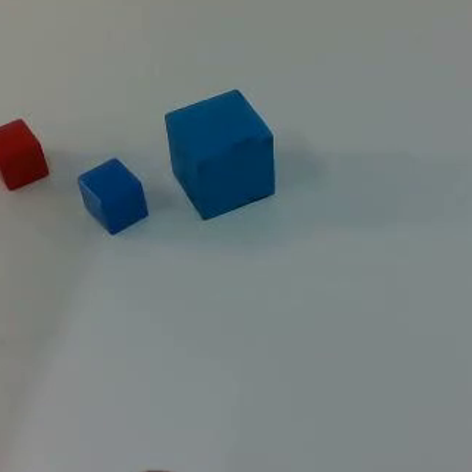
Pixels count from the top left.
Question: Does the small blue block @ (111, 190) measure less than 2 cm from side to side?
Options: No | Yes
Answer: No

